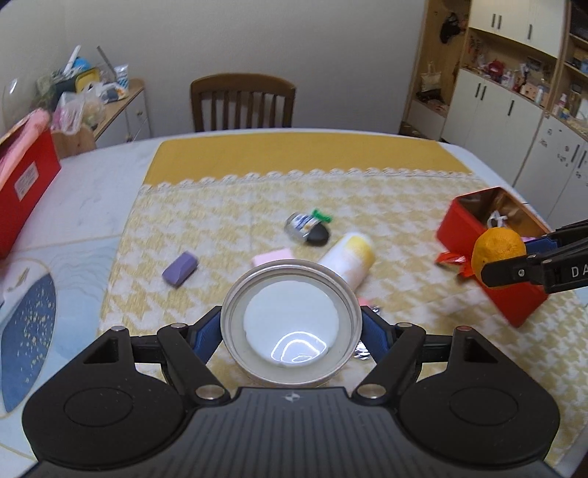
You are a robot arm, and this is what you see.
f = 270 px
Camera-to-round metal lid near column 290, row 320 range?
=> 14.0 cm
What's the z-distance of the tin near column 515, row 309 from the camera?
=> 24.1 cm
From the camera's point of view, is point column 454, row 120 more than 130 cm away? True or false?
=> true
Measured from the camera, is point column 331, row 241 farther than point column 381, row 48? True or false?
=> false
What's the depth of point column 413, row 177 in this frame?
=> 46.7 cm
